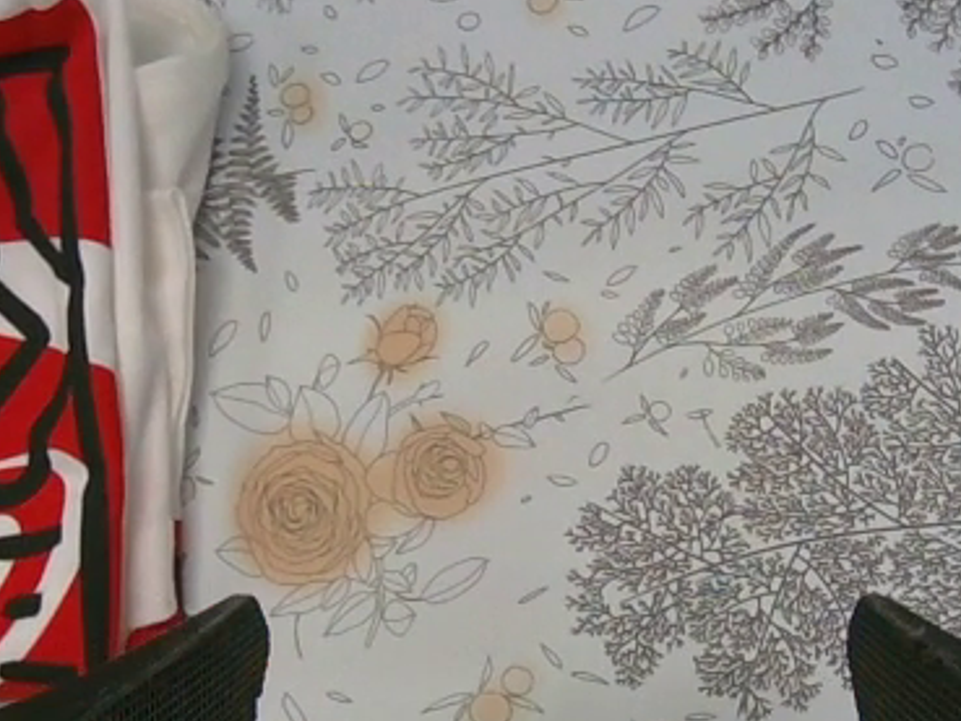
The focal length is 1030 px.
Question: how far ahead of the gripper tips is the table cover @ (722, 245) along its axis
Tell me briefly.
Answer: 5.9 inches along the approach axis.

Question: how much do we shift the wrist sideways to center the fingers on the table cover @ (722, 245)
Tell me briefly.
Answer: Looks like 1.7 inches right.

